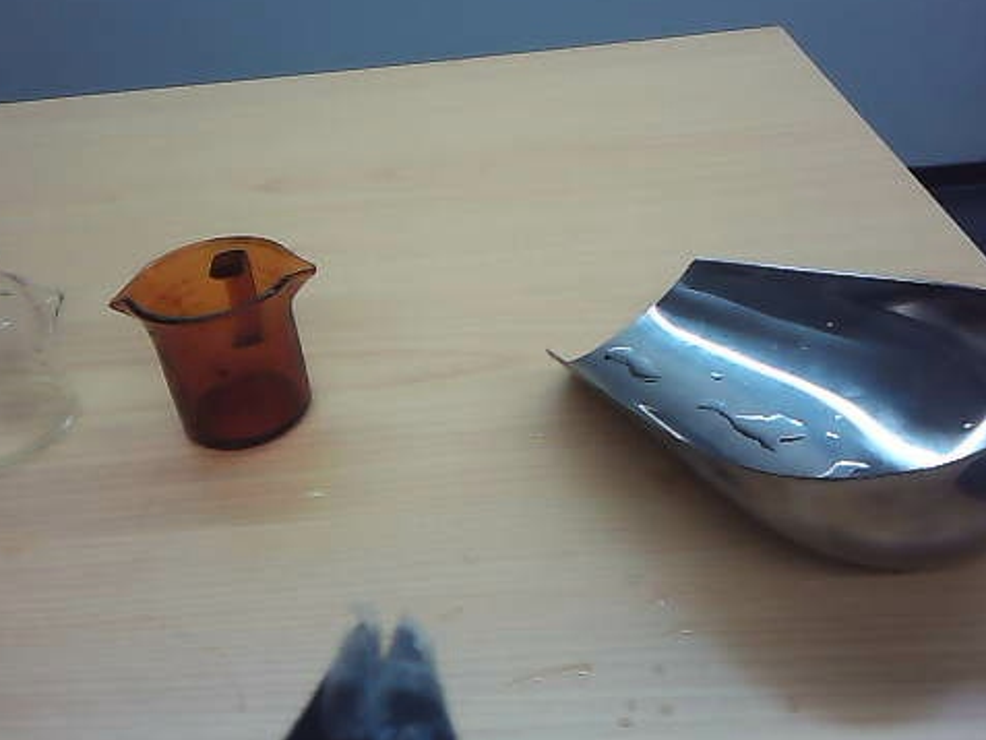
hmm, the steel scoop... left of my hand or right? Answer in a sentence.
=> Measured against the claw, the steel scoop lies right.
Quick check: fingertips to the steel scoop, along the approach axis, how far? Answer in a sentence.
=> In the pointing direction, the distance still to close between the jaws and the steel scoop is 191 mm.
